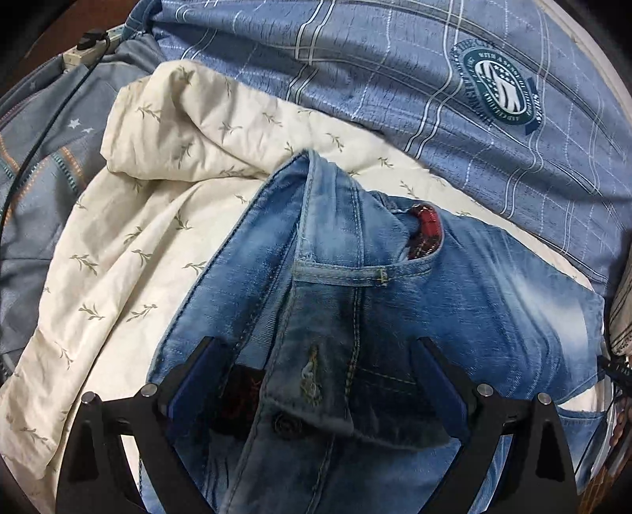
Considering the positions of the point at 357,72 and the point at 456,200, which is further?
the point at 456,200

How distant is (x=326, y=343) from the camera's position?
111 millimetres

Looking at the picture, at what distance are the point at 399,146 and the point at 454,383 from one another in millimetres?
254

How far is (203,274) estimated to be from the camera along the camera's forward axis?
131 millimetres

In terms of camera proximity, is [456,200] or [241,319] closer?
[241,319]

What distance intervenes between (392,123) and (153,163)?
234 mm

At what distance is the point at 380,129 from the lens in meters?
0.229

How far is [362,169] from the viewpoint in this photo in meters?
0.233

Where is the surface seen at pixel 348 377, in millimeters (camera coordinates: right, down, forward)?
(16, 48, 104)

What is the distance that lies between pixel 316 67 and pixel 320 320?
25.3 centimetres

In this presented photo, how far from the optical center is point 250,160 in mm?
191

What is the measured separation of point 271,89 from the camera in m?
0.222

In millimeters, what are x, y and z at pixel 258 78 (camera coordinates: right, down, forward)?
(-65, -226, 213)

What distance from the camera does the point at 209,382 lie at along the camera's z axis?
86 mm

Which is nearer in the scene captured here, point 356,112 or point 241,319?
point 241,319

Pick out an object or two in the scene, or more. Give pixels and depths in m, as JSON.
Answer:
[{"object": "blue plaid quilt", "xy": [395, 79], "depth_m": 0.189}, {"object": "cream leaf-print blanket", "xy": [158, 245], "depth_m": 0.150}, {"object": "jeans", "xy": [395, 297], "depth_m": 0.130}]

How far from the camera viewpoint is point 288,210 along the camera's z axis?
6.56 inches

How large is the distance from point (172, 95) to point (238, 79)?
0.123 metres
